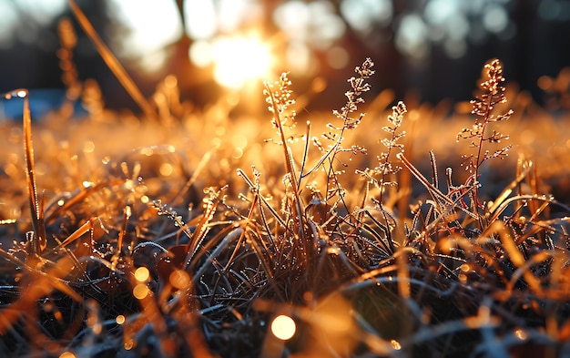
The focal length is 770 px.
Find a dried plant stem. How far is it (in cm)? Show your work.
Pixel: (292, 180)
Edge pixels: (267, 84), (309, 268)
Size in pixels = sqrt((309 - 267)^2 + (268 - 84)^2) = 189 px
Actual size: about 12.0 cm
Depth = focal length * actual size / size in pixels = 770 * 12.0 / 189 = 48.9 cm
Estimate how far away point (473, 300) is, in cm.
46.1
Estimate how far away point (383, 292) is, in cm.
48.3
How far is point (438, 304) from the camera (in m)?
0.477
